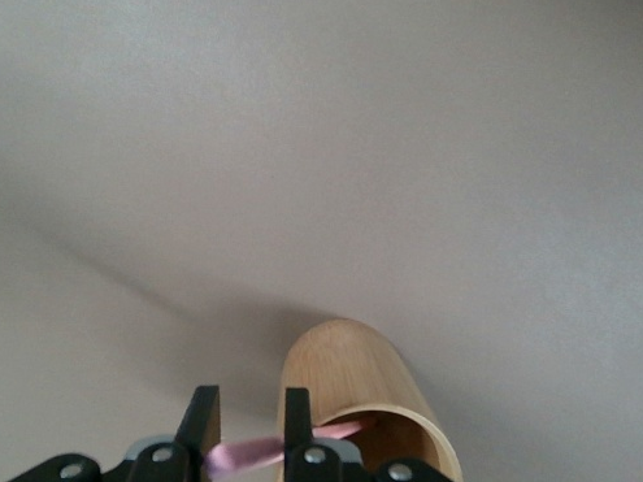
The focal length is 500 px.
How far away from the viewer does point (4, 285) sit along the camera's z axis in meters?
0.319

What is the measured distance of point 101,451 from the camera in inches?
13.30

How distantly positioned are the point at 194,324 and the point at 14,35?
0.215 meters

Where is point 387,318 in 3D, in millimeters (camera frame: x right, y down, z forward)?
(43, 51, 334)

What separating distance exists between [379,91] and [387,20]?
4.3 cm

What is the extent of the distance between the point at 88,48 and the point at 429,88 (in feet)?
0.699

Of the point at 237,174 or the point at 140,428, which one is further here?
the point at 140,428

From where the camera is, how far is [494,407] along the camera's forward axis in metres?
0.345

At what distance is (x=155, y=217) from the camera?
31.8 cm

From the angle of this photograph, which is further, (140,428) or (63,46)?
(140,428)

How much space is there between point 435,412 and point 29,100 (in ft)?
1.097

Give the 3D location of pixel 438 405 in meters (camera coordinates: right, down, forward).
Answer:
(0.078, 0.111, 0.344)

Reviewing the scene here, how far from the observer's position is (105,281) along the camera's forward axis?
0.322 metres

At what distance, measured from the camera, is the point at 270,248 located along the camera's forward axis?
1.062 ft

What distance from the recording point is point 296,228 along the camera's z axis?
32.3 centimetres

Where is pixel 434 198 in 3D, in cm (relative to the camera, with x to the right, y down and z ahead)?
(7.1, -2.7, 32.4)

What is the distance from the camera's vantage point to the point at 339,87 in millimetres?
312

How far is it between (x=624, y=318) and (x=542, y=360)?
0.193 feet

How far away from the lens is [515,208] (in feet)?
1.073

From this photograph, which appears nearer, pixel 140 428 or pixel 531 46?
pixel 531 46
